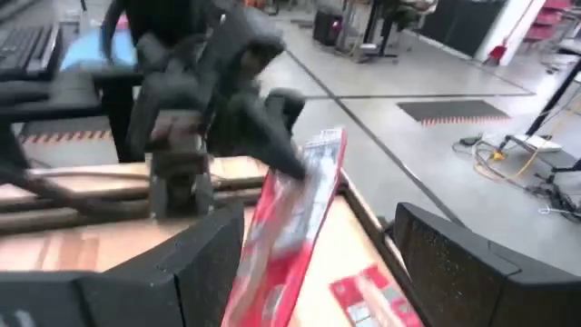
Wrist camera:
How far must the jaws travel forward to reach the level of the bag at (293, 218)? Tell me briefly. The bag at (293, 218): 69 mm.
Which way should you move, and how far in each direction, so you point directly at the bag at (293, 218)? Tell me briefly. Move the gripper 9 mm left and 42 mm down.
